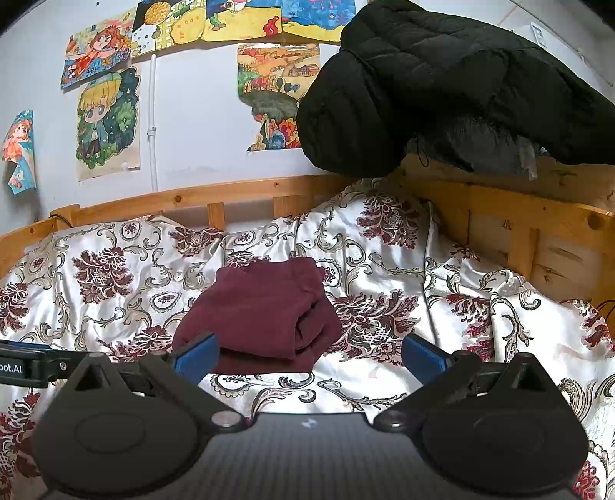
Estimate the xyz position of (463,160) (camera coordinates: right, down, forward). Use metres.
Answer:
(0.271, -0.190, 0.432)

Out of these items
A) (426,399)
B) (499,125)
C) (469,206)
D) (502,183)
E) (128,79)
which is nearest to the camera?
(426,399)

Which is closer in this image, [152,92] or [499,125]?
[499,125]

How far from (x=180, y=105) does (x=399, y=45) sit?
0.643m

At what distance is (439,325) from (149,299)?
0.508 meters

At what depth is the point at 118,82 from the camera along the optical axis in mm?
623

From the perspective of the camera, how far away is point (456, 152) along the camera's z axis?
1.423 ft

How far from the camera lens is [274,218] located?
2.659 ft

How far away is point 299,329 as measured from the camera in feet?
1.164

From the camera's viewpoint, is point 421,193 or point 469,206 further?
point 421,193

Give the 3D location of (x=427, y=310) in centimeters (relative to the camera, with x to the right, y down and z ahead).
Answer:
(15.7, 5.8, 36.0)

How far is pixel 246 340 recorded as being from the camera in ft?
1.051

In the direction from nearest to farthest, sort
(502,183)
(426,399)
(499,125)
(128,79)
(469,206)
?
(426,399) → (499,125) → (502,183) → (469,206) → (128,79)

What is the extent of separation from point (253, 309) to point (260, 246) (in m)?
0.313

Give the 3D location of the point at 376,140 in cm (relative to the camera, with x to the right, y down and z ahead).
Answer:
(13.1, -25.2, 52.1)

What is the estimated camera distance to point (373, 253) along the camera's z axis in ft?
1.826

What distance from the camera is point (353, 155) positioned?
0.554 m

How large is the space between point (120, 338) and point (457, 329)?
19.96 inches

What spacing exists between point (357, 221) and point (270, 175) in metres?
0.350

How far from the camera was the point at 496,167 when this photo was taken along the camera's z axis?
0.367m

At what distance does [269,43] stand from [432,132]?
0.607 meters

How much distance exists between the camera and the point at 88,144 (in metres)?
0.664

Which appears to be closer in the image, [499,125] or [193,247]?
[499,125]
